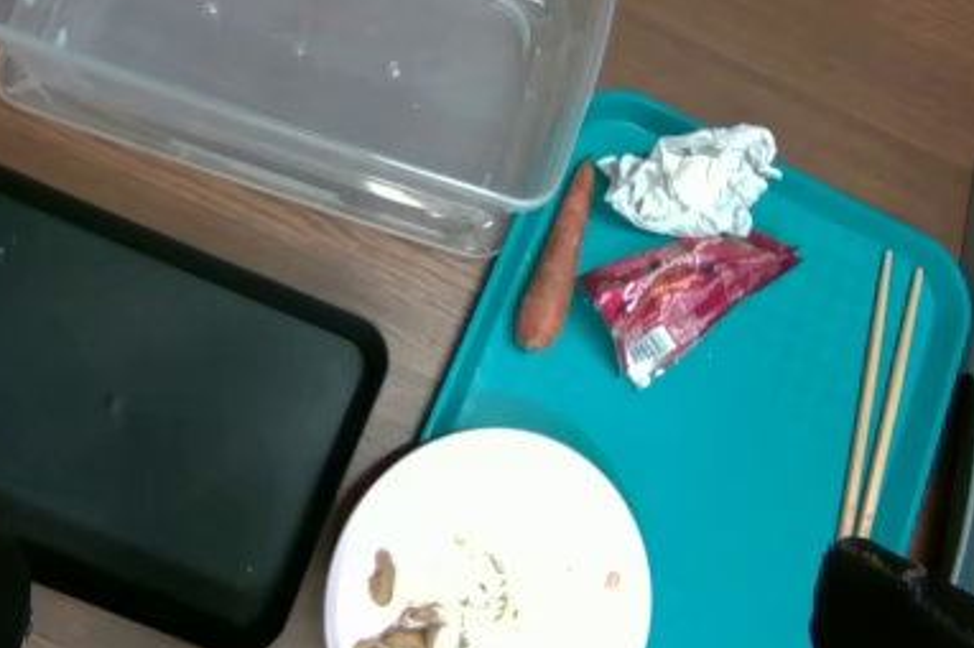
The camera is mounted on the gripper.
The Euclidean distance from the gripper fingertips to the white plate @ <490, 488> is 39.5cm.
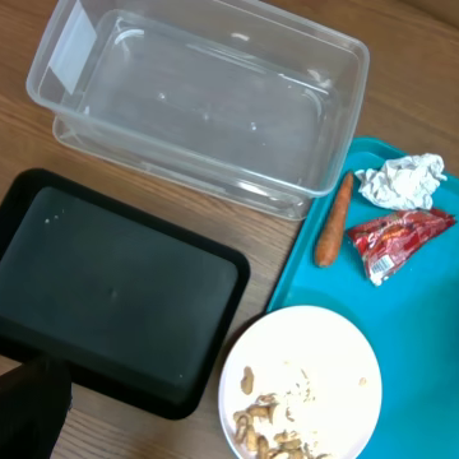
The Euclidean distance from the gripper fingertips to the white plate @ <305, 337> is 38.9cm.
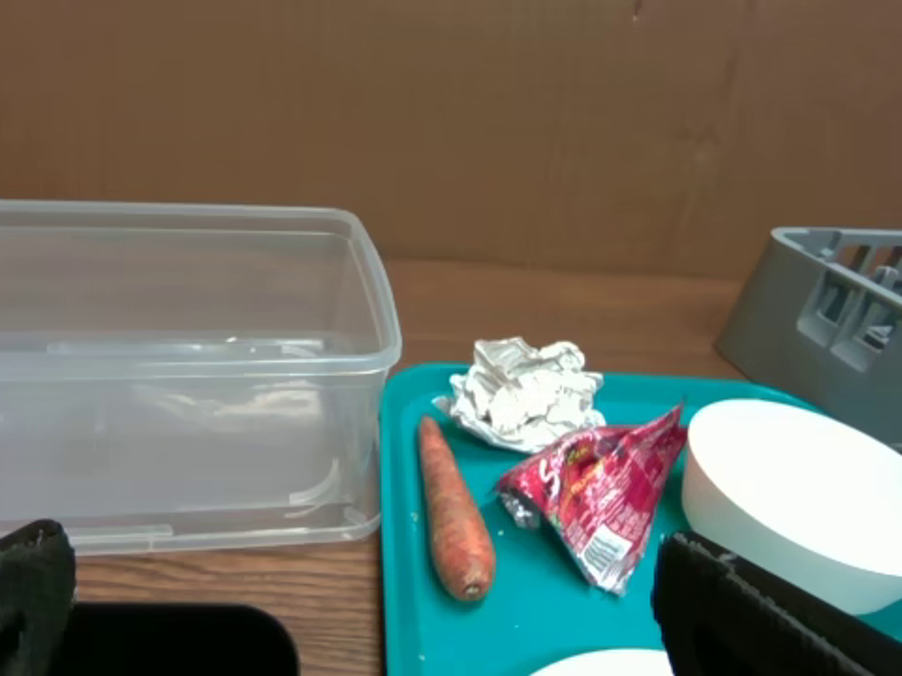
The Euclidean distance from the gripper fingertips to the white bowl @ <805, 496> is 29.2cm.
